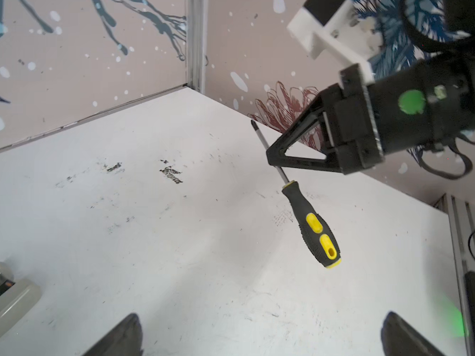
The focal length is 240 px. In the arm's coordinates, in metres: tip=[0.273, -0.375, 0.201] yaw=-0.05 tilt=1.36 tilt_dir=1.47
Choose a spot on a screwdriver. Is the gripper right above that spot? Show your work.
Screwdriver: pixel (316, 233)
Going straight down, the gripper lands: below the image
Error right in the image ≈ 0.066 m
Error up in the image ≈ 0.101 m
Image right, in the arm's axes = (cos(yaw), sin(yaw)) = (cos(-0.05), sin(-0.05)) = (0.999, -0.050)
Image up, in the arm's axes = (-sin(yaw), cos(yaw)) = (0.050, 0.999)
Move = error right × image right + error up × image up = 0.066 × (0.999, -0.050) + 0.101 × (0.050, 0.999) = (0.071, 0.098) m
Goal = tip + move = (0.273, -0.375) + (0.071, 0.098) = (0.344, -0.277) m
Distance to move = √(0.071² + 0.098²) = 0.121 m
Lined up (within 0.02 m)? 0.121 ≥ 0.02, so no
